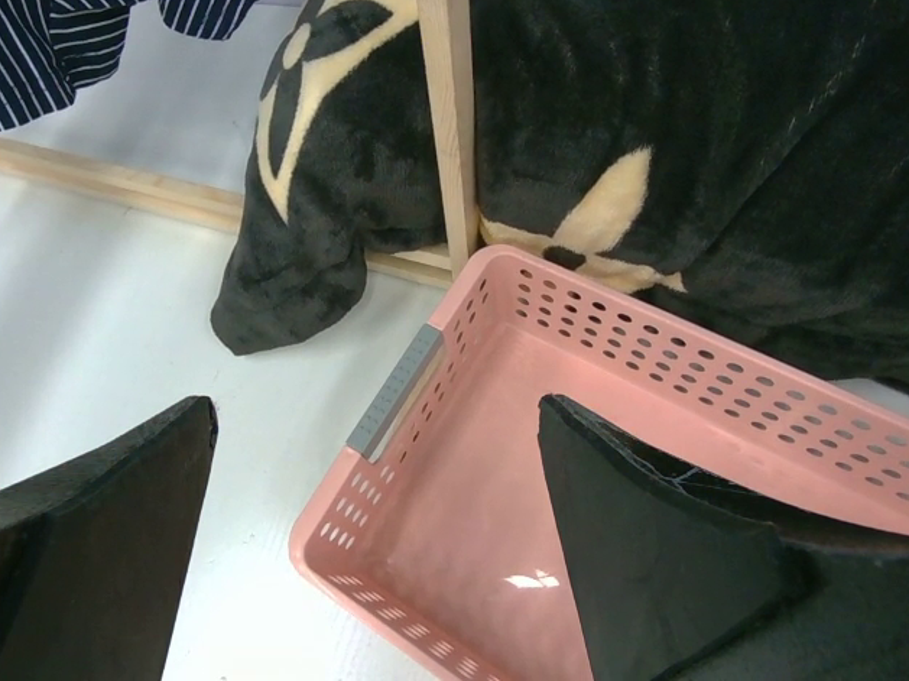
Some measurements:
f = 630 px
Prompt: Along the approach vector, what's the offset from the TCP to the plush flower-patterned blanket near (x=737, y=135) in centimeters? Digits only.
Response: 15.1

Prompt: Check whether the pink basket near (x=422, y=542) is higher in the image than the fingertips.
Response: no

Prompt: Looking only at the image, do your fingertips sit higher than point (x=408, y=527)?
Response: yes

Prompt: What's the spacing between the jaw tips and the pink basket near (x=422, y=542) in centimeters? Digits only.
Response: 25.2

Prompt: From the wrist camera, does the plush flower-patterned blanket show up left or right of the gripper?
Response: right

